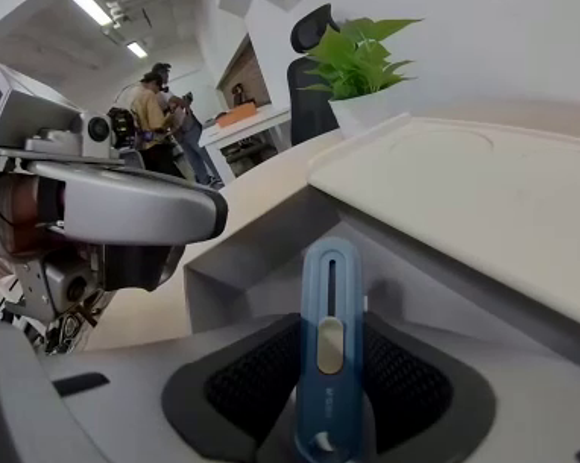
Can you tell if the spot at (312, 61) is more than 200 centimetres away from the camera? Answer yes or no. No
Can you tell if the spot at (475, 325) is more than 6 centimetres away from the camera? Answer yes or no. Yes
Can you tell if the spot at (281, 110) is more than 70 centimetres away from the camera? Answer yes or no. Yes
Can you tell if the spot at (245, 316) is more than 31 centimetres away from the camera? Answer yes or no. No
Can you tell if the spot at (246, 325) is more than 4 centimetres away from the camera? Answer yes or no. Yes
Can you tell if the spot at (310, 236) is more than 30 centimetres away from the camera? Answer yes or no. No
